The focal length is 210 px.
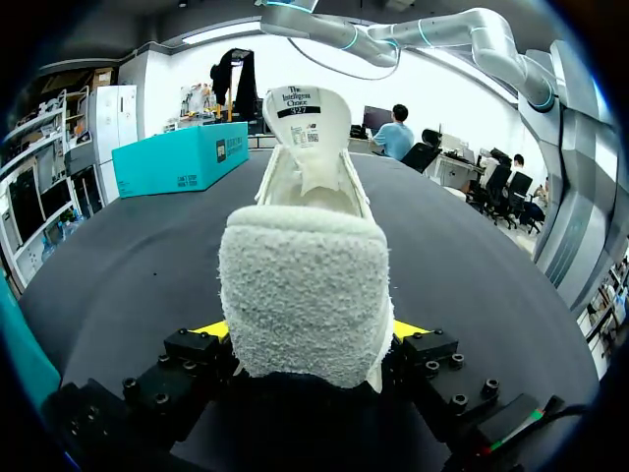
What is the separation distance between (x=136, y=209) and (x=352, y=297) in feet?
1.50

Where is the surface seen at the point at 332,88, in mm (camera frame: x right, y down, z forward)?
(291, -2220, 2404)

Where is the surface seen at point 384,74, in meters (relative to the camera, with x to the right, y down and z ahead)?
(1.102, -2.549, 2.262)

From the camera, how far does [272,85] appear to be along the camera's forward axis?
232.3 centimetres

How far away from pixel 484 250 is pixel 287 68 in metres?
3.23

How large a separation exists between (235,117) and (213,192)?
2391 millimetres

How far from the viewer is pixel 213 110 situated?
8.046 ft

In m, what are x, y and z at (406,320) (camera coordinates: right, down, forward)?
(0.078, 0.066, 0.152)

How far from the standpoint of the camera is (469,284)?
0.19 metres

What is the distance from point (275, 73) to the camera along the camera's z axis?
2.23 meters

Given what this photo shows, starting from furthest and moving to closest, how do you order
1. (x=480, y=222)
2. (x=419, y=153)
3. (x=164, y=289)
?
(x=419, y=153)
(x=480, y=222)
(x=164, y=289)

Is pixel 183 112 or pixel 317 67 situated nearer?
pixel 317 67

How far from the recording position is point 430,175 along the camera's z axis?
259.1 cm

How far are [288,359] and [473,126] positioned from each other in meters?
4.47

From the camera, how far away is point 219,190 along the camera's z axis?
1.284 feet

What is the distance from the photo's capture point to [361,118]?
2.63m

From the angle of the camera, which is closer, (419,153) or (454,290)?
(454,290)

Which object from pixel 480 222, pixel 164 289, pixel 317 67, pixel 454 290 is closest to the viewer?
pixel 164 289

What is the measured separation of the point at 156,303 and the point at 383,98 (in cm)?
342.9

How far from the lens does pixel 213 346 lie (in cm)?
6.3

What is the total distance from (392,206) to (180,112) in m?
3.74

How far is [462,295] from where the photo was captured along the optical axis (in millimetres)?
173

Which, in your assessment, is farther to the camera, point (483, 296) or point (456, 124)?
point (456, 124)
